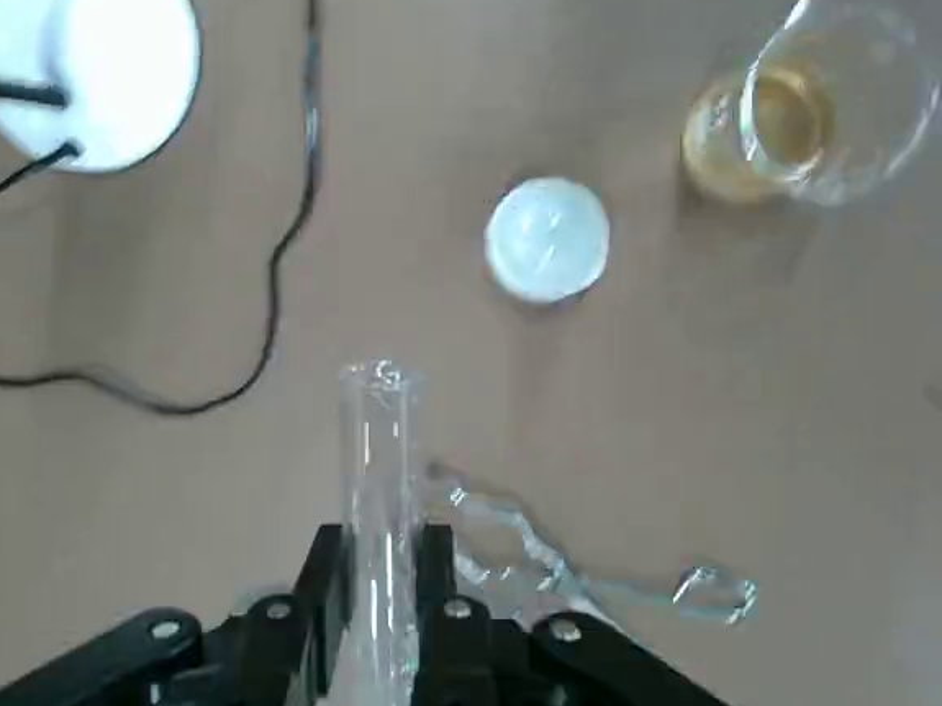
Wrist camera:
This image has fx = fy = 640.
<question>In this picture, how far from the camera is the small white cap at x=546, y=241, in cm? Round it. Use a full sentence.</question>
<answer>The small white cap at x=546, y=241 sits 36 cm from the camera.</answer>
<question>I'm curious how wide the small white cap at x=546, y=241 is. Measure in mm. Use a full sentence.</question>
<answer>Measured across, the small white cap at x=546, y=241 comes to 69 mm.</answer>
